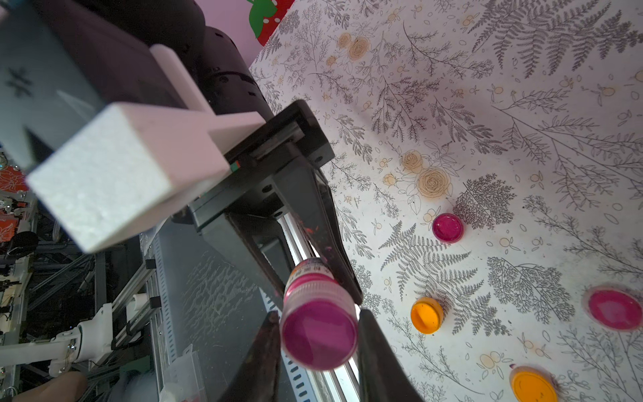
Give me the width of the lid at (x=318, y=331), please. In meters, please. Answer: 0.029 meters
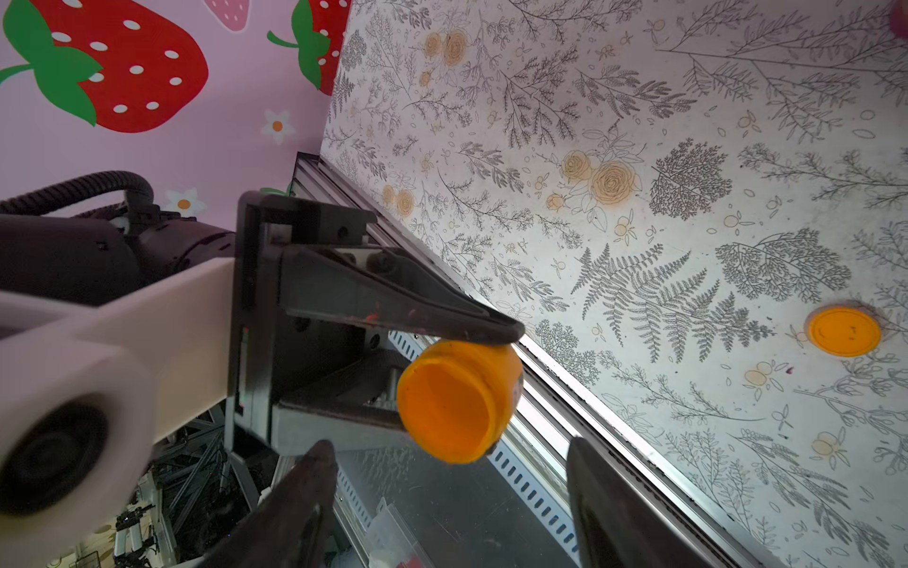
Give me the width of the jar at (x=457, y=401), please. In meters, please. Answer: 0.035 meters
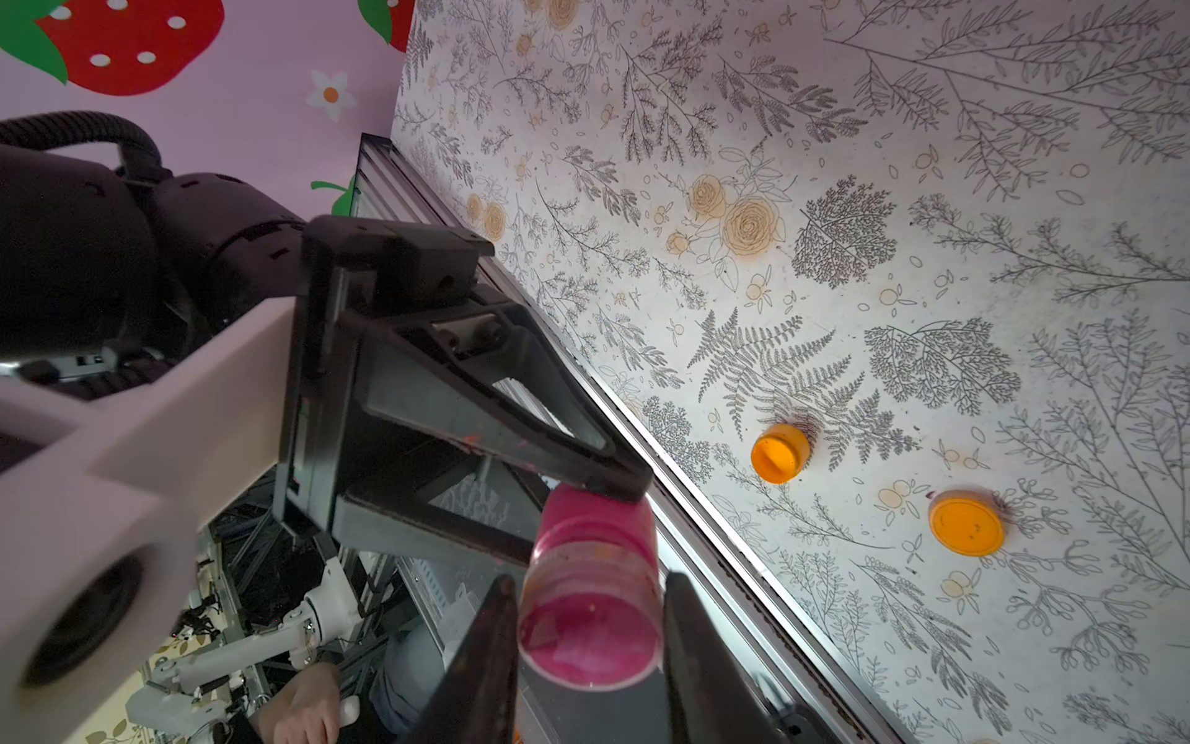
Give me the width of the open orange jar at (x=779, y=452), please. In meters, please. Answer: 0.041 meters
